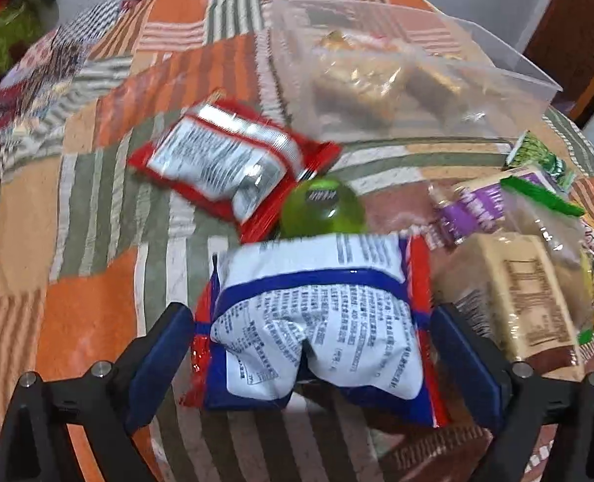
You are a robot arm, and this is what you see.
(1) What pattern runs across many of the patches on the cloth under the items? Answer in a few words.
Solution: Stripes
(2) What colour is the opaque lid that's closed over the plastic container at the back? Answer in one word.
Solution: Lidless
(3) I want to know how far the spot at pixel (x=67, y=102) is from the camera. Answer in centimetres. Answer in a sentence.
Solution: The depth of the spot at pixel (x=67, y=102) is 28.7 centimetres.
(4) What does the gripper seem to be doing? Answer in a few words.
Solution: Picking up or placing a snack packet
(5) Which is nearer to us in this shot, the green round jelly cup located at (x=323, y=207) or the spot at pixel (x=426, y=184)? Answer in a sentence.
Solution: The green round jelly cup located at (x=323, y=207) and the spot at pixel (x=426, y=184) differ in depth, and the closer of them is the green round jelly cup located at (x=323, y=207).
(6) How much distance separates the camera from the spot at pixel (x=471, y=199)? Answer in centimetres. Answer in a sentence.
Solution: The camera is separated from the spot at pixel (x=471, y=199) by 15.0 centimetres.
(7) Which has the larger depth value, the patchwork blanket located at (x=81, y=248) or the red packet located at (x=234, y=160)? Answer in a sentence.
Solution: In terms of distance to the camera, between the patchwork blanket located at (x=81, y=248) and the red packet located at (x=234, y=160) the larger belongs to the patchwork blanket.
